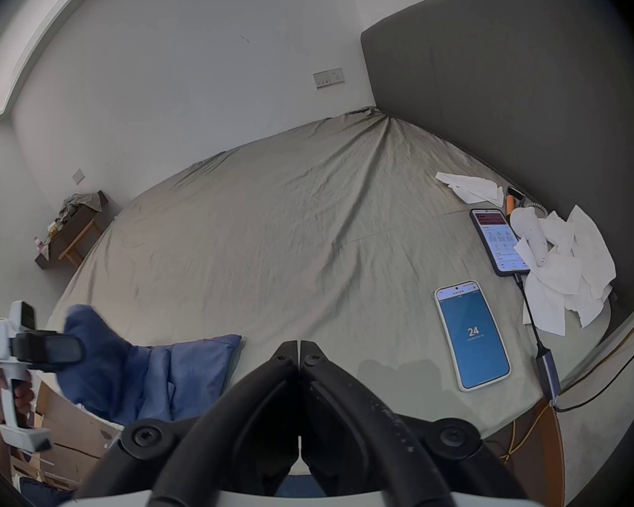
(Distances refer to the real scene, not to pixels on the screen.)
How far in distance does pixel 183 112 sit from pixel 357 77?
112.2cm

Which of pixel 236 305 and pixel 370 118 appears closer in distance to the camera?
pixel 236 305

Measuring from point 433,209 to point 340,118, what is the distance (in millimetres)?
1014

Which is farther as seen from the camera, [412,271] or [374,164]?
[374,164]

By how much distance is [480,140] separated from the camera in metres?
0.455

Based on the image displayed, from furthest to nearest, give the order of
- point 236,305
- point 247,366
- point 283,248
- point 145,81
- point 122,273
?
1. point 145,81
2. point 122,273
3. point 283,248
4. point 236,305
5. point 247,366

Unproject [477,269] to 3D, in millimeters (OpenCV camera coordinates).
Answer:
(260, 27, 301)

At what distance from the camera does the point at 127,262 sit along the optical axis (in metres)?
0.622

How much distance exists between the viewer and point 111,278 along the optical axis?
0.584 m

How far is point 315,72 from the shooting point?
3.347ft

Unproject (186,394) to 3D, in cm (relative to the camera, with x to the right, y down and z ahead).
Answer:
(-18.7, 21.0, 24.6)

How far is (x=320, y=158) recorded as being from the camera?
745mm

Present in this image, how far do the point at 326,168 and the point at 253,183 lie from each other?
0.266m

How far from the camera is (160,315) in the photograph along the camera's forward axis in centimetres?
39.9

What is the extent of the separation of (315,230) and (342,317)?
8.31 inches

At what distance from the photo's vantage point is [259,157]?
37.54 inches

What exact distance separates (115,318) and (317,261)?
584 millimetres

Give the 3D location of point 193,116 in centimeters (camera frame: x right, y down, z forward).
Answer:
(-78.0, -87.7, 109.0)

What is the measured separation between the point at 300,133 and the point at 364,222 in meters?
0.891

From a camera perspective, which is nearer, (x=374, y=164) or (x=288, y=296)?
(x=288, y=296)

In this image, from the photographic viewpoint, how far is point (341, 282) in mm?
355

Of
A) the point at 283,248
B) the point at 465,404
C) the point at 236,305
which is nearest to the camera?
the point at 465,404

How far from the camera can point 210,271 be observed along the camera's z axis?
1.506 ft
